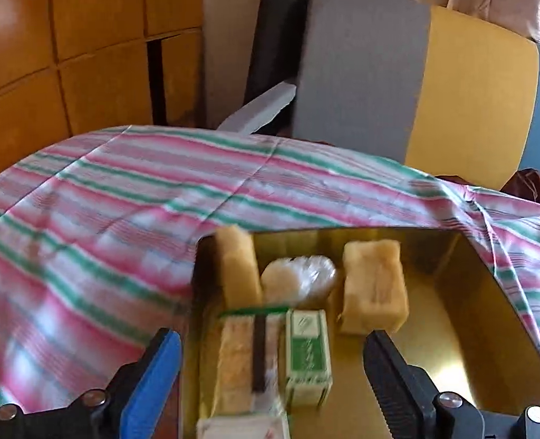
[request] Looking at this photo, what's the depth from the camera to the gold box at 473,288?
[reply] 27.9 centimetres
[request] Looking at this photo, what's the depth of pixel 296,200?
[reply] 42.9 centimetres
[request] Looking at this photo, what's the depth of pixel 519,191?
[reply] 59.1 centimetres
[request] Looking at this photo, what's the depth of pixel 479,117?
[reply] 79.4 centimetres
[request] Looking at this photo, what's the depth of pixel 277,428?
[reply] 15.2 centimetres
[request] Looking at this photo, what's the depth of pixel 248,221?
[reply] 39.0 centimetres
